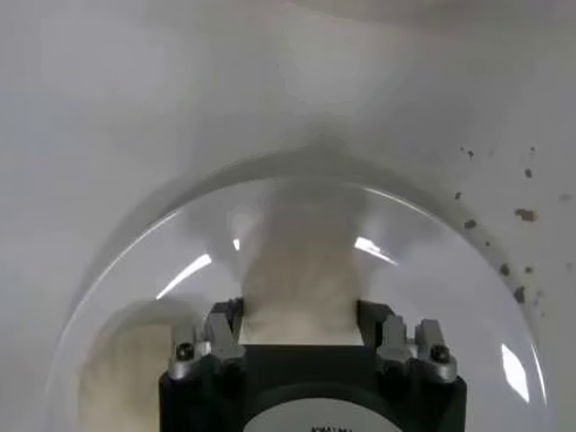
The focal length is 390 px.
Prompt: Range to the plate seen at x=453, y=294? Answer in millimetres. Digits only.
Response: 253

Prompt: In this picture, how far from the camera is the spot at pixel x=122, y=351? Answer in millimetres. Digits only.
Response: 219

Prompt: From the camera, how far is the spot at pixel x=86, y=112? Answer in millimetres. Digits only.
Response: 261

Prompt: Let me know the depth of the spot at pixel x=528, y=38. Answer in millimetres. Digits only.
Response: 280

Prompt: The spot at pixel x=314, y=201 is how far from the camera? Answer in millimetres. Digits only.
Response: 246

Prompt: Could you estimate how far the spot at pixel x=540, y=331 is from the camera? Answer in millimetres. Digits only.
Response: 274

Prompt: If I drew a straight line from the plate seen at x=453, y=294 to the spot at pixel x=122, y=351, how long would it be? Answer in millimetres. Digits only.
Response: 209

